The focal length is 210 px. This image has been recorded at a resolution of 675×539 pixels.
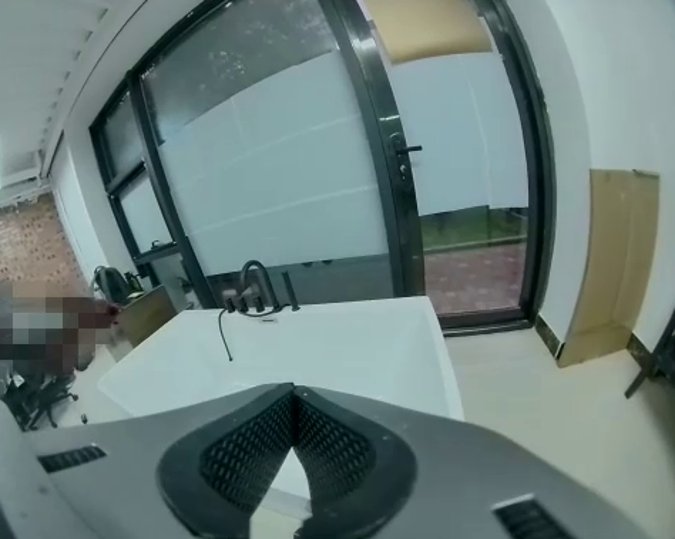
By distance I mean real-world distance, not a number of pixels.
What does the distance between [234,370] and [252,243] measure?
844 mm

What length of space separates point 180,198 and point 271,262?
0.919 meters

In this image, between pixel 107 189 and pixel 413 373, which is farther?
pixel 107 189

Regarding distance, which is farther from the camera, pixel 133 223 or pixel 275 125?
pixel 133 223

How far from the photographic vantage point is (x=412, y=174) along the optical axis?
1.044 meters

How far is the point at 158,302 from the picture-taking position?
121.5 centimetres

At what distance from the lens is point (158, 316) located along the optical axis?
119.5 cm

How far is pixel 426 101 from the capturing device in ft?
2.940

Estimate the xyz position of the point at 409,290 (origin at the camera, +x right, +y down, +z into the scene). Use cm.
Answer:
(43.9, 12.6, 130.1)

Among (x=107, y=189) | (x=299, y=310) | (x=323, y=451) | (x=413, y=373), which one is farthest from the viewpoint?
(x=107, y=189)

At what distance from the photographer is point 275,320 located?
953 millimetres

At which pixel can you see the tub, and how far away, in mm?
(346,346), 906 mm

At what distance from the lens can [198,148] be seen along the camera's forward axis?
1.190 metres

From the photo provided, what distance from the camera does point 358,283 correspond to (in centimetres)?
137.7

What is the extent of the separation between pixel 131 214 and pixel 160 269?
0.665 metres

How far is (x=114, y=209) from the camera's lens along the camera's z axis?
1458mm

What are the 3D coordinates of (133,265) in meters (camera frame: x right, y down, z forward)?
(-2.143, -0.080, 1.664)

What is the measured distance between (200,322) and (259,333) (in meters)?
0.389
